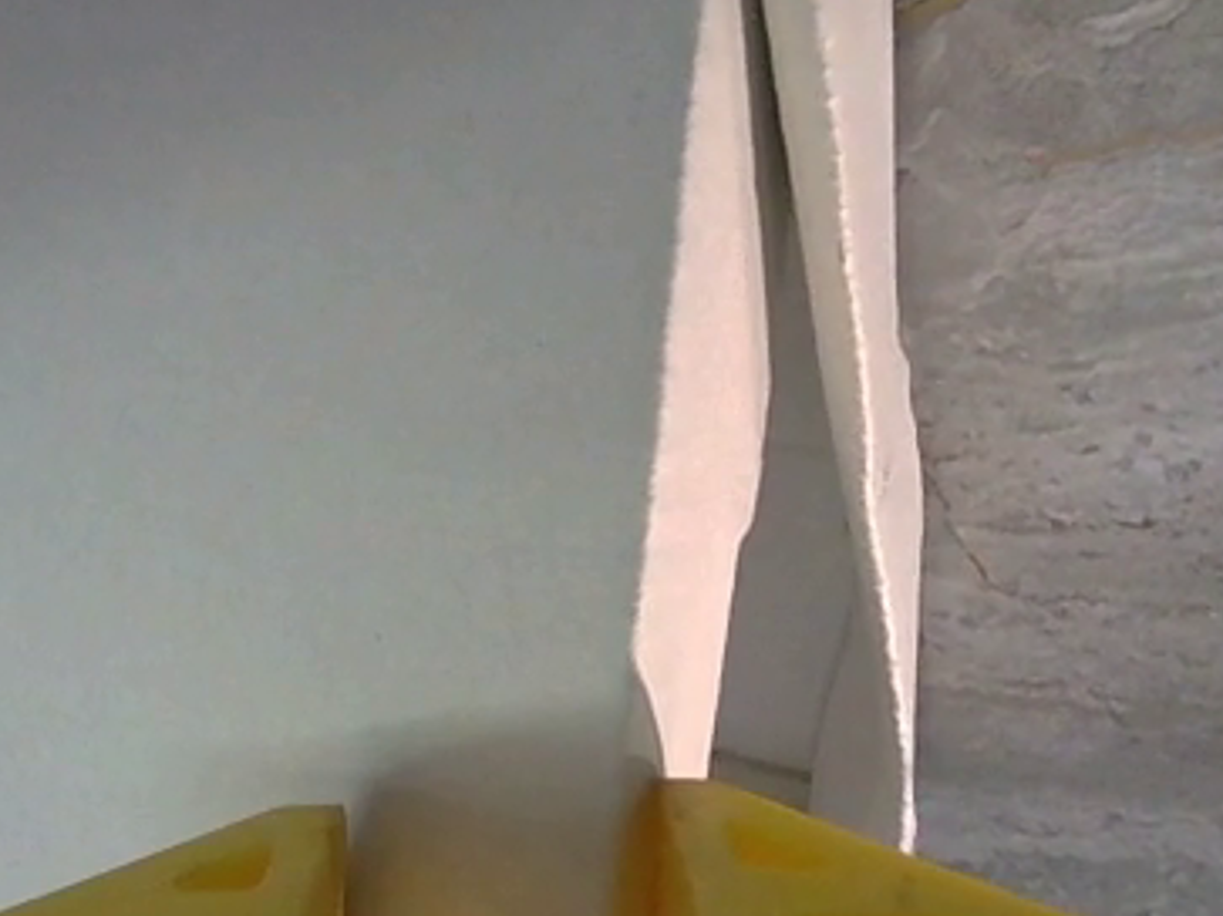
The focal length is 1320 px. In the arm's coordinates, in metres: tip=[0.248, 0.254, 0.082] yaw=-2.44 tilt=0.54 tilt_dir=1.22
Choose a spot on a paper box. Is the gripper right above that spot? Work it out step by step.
Paper box: pixel (79, 368)
Going straight down, the gripper lands at: (497, 859)
Offset right in the picture ≈ -0.043 m
Offset up in the picture ≈ 0.021 m
Picture right, in the arm's axes = (cos(yaw), sin(yaw)) = (cos(-2.44), sin(-2.44)) = (-0.764, -0.645)
Picture up, in the arm's axes = (-sin(yaw), cos(yaw)) = (0.645, -0.764)
Move = offset right × picture right + offset up × picture up = -0.043 × (-0.764, -0.645) + 0.021 × (0.645, -0.764) = (0.046, 0.012) m
Target = tip + move = (0.248, 0.254) + (0.046, 0.012) = (0.294, 0.266) m
Length of the move = √(0.046² + 0.012²) = 0.048 m
Lined up (within 0.02 m)? 0.048 ≥ 0.02, so no
